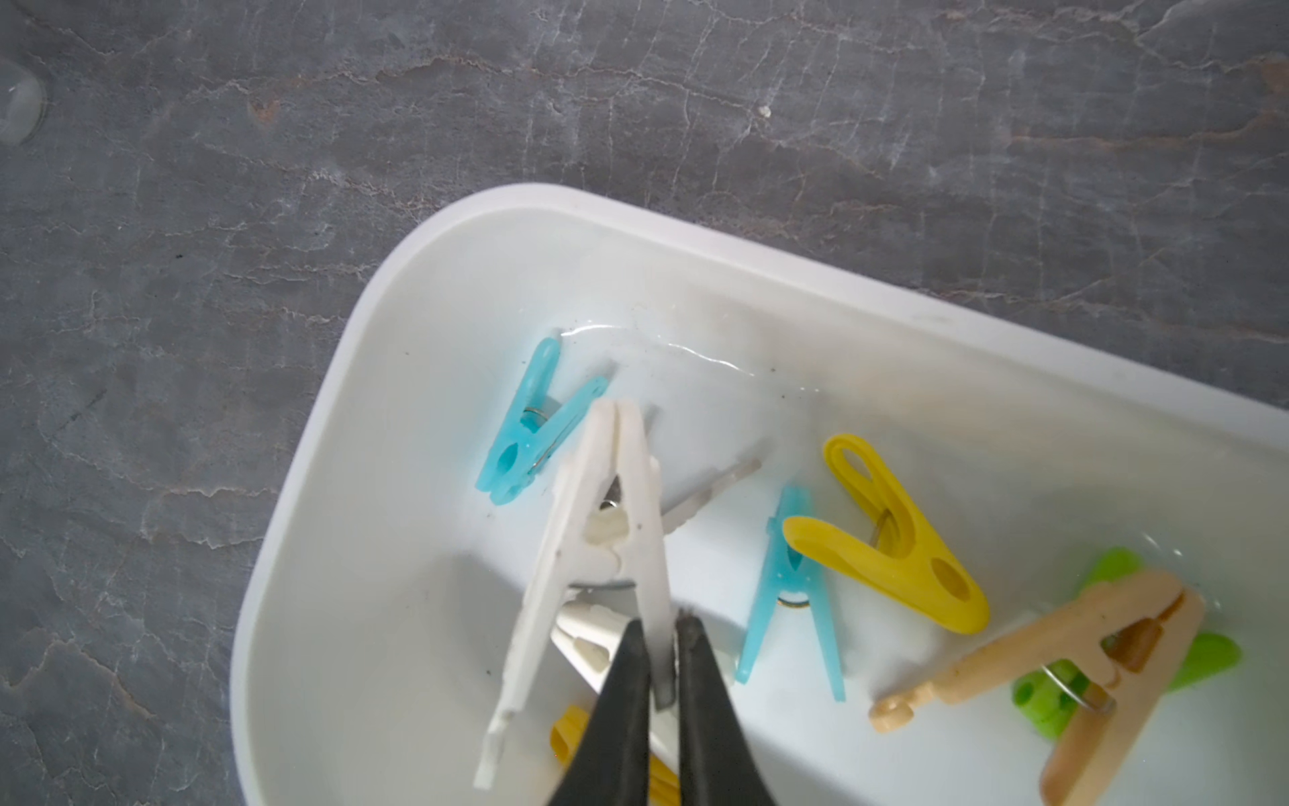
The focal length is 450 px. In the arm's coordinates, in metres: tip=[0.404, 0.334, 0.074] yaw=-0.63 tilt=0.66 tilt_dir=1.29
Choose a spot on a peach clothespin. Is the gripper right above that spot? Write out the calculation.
Peach clothespin: at (1148, 608)
Going straight down, the gripper lands at: (697, 586)
Error right in the image ≈ 0.106 m
Error up in the image ≈ 0.007 m (measured parallel to the ground, though from here the point appears below the landing spot)
Image right, in the arm's axes = (cos(yaw), sin(yaw)) = (cos(-0.63), sin(-0.63)) = (0.808, -0.589)
Image up, in the arm's axes = (-sin(yaw), cos(yaw)) = (0.589, 0.808)
Move = error right × image right + error up × image up = 0.106 × (0.808, -0.589) + 0.007 × (0.589, 0.808) = (0.090, -0.057) m
Target = tip + move = (0.404, 0.334) + (0.090, -0.057) = (0.494, 0.277) m
Length of the move = √(0.090² + (-0.057)²) = 0.107 m
Lined up (within 0.02 m)? 0.107 ≥ 0.02, so no
